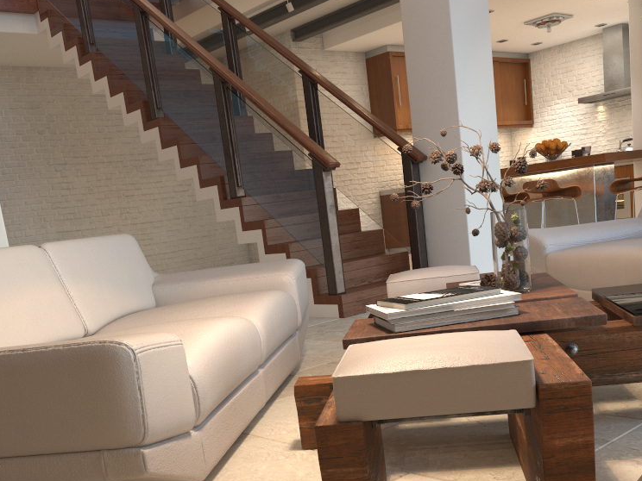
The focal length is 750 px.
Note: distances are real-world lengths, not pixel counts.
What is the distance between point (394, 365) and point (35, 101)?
29.5 feet

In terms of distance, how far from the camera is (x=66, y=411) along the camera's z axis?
1649 millimetres

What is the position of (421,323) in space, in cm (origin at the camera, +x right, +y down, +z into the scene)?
(28, 23, 207)

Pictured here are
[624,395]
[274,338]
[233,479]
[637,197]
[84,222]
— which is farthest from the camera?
[84,222]

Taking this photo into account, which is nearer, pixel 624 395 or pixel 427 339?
pixel 427 339

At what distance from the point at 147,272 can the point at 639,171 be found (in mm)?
6965

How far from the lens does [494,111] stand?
5.84 metres

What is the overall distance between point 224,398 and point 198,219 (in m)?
8.77

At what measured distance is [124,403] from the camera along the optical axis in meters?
1.63

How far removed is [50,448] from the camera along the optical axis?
167 centimetres

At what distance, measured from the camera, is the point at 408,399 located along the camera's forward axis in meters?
1.49

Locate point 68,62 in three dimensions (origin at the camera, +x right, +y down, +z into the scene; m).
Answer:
(-2.48, -1.71, 7.80)

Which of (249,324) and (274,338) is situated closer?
(249,324)

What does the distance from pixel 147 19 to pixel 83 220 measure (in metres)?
3.84

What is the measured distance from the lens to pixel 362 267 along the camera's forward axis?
5703 millimetres

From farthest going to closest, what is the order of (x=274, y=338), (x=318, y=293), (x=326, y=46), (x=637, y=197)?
(x=326, y=46)
(x=637, y=197)
(x=318, y=293)
(x=274, y=338)

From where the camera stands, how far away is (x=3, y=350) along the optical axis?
5.54 ft

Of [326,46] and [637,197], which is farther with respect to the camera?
[326,46]

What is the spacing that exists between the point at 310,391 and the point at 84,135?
833 cm

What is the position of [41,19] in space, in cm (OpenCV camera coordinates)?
(-281, -218, 806)

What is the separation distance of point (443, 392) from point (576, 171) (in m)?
6.18

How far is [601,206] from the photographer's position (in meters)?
7.16

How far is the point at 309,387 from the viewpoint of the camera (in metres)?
2.32
